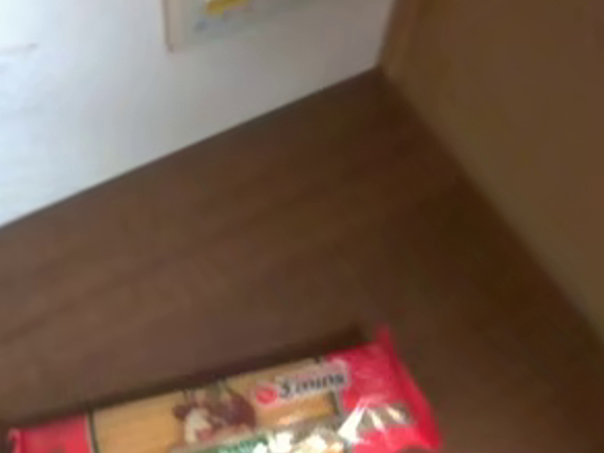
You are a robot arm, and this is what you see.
Measured point to point, the surface at (371, 131) and the surface at (404, 398) are 0.277 m apart.
The camera sees the surface at (371, 131) at a depth of 0.681 m.
The surface at (205, 180) has a depth from the camera of 0.629 m.
distance from the surface at (205, 180) to the surface at (166, 102) is roughly 0.086 m
The surface at (166, 102) appears at a camera distance of 0.578 m.
distance from the surface at (286, 58) to the surface at (267, 104) is roughly 0.056 m
Behind the surface at (404, 398), at a greater camera distance, sits the surface at (162, 201), by 0.100 m.
